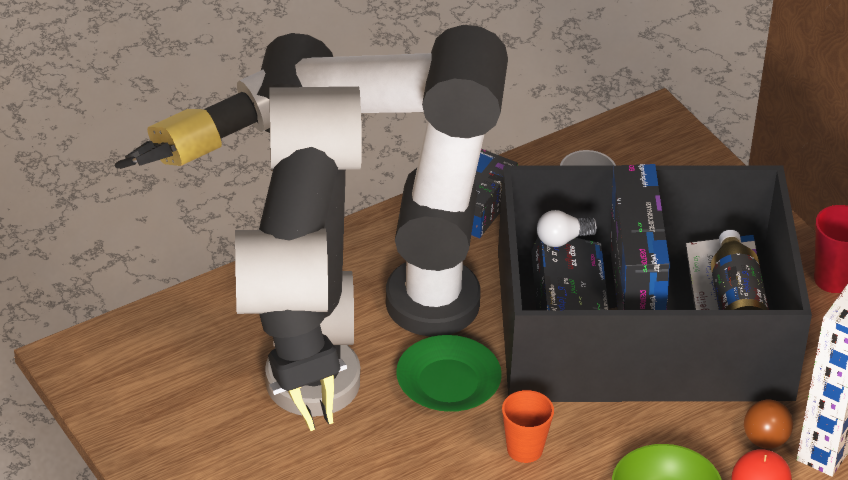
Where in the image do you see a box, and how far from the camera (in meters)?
[638,239], 3.613 meters

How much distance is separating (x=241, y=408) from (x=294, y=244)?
1.874 ft

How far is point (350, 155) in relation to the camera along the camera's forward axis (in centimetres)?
315.2

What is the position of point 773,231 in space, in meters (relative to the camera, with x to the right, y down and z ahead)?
(0.501, -0.012, 3.792)

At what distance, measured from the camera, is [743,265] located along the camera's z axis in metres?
3.651

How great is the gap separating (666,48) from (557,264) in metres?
1.948

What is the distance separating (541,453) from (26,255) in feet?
5.783

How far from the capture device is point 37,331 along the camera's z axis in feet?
16.125

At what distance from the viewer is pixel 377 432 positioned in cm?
360.7

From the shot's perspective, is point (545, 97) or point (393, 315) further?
point (545, 97)

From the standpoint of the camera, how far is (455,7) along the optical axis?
18.516 feet

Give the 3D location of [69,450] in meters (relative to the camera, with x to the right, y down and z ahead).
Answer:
(-0.631, 0.375, 4.704)

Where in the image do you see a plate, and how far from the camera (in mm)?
(448,373), 3686 mm

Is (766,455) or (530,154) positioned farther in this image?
(530,154)

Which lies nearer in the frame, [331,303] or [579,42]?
[331,303]

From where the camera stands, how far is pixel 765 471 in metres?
3.481

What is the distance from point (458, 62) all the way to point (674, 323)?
465 mm

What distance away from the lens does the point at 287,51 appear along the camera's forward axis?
371.2 cm

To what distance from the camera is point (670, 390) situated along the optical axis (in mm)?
3649
